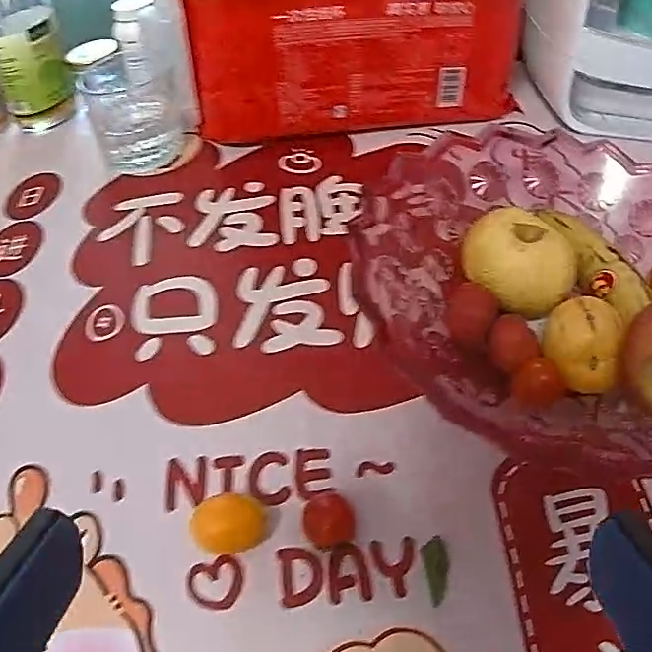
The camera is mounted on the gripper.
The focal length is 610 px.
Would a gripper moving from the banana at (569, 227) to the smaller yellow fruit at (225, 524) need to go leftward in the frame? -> yes
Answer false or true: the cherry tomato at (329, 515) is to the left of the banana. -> true
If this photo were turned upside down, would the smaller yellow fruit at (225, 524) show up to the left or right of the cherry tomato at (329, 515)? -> right
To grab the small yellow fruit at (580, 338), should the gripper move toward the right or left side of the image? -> right
